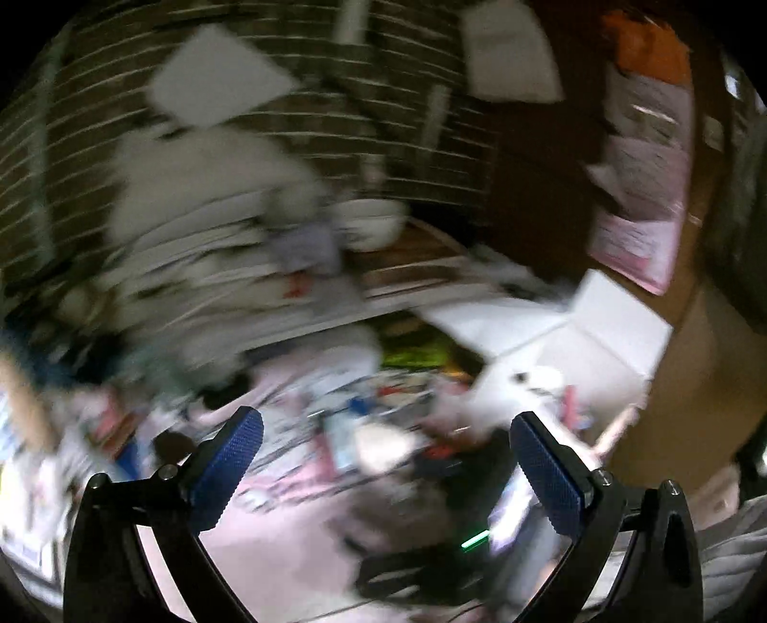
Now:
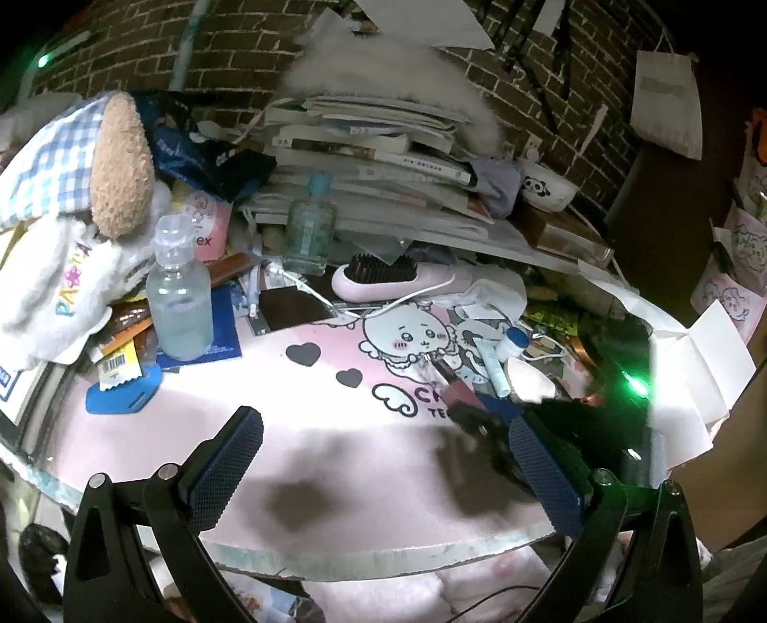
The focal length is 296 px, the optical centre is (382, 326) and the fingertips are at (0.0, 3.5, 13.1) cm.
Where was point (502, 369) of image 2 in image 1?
[351, 441]
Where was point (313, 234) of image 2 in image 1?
[169, 379]
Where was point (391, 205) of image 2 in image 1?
[218, 328]
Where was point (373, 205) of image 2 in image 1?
[203, 336]
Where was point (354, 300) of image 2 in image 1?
[215, 424]
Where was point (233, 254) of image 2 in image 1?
[123, 417]
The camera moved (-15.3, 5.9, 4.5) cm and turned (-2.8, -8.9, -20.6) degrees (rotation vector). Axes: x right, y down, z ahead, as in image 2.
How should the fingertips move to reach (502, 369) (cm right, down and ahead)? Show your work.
Same point in image 1: (351, 441)
Lens distortion: too large to triangulate
Depth ≈ 29.7 cm
Right of the camera ≈ 12.8 cm
Down from the camera ≈ 4.5 cm
From the fingertips = (right, down, depth) - fingertips = (12.8, 4.5, 29.7) - (0.0, 3.5, 13.1) = (12.8, 1.0, 16.6) cm
Between the fingers? no
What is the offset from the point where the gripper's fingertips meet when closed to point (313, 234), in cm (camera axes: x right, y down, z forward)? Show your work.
Same point in image 1: (169, 379)
Lens distortion: too large to triangulate
Depth ≈ 28.9 cm
Right of the camera ≈ -7.1 cm
Down from the camera ≈ -9.6 cm
From the fingertips = (right, down, depth) - fingertips = (-7.1, -9.6, 28.9) - (0.0, 3.5, 13.1) = (-7.1, -13.1, 15.8) cm
Between the fingers? no
